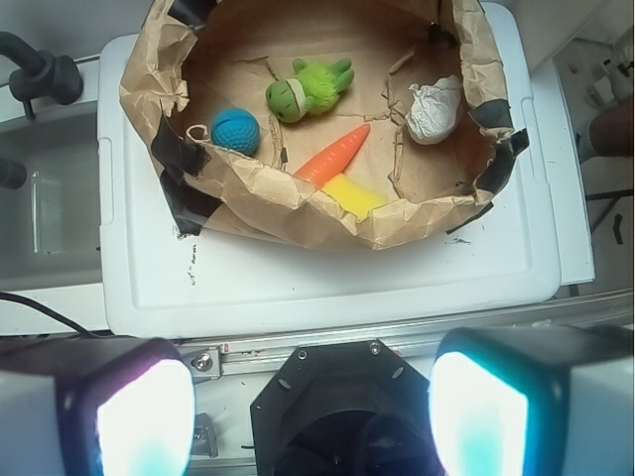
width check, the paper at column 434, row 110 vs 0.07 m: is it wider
nope

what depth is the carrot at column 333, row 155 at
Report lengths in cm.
around 29.1 cm

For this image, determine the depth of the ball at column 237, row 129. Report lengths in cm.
around 27.0 cm

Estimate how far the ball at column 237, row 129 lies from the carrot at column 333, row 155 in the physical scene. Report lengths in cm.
around 8.6 cm

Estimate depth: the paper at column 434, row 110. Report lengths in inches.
around 10.0 in

